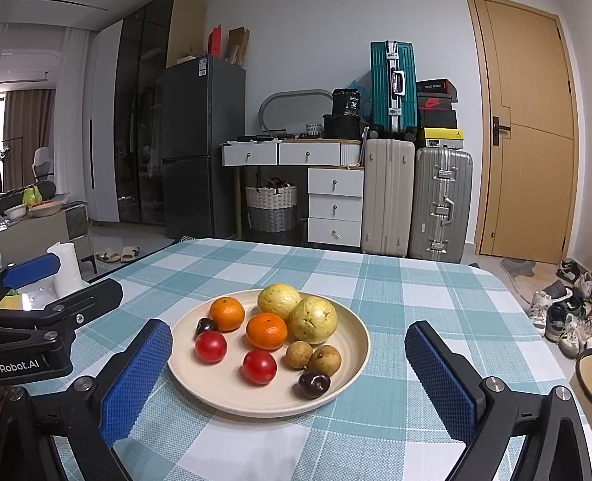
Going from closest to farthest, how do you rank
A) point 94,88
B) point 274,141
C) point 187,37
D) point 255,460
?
point 255,460, point 274,141, point 187,37, point 94,88

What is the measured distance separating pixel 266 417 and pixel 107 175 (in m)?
3.393

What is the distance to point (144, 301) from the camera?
0.390 m

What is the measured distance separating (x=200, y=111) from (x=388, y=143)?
1403mm

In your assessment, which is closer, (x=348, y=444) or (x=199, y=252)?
(x=348, y=444)

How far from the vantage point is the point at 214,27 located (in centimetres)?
221.4

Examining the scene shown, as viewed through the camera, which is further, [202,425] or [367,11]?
[367,11]

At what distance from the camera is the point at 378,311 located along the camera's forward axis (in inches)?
15.00

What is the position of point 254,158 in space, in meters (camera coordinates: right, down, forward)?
(-0.283, -0.571, 1.906)

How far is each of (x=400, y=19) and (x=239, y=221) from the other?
2.208 meters

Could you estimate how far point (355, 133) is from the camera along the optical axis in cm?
172.9

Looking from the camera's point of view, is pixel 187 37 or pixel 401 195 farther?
pixel 187 37

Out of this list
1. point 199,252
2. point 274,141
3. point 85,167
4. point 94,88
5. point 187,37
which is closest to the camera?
point 199,252

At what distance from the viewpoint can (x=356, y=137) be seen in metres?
1.736

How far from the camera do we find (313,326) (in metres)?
0.282

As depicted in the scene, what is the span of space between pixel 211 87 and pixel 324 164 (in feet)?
3.549

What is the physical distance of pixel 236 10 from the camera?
208.9 cm

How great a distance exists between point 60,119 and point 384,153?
364.3 centimetres

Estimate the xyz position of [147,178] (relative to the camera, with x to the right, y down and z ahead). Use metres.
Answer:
(-1.484, -0.624, 2.518)

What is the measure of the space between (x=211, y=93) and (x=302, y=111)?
754 millimetres

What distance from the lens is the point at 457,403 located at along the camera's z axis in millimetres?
67

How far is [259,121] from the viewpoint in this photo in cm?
233.3

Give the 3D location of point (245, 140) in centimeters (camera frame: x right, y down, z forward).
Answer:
(-36.9, -73.8, 197.1)
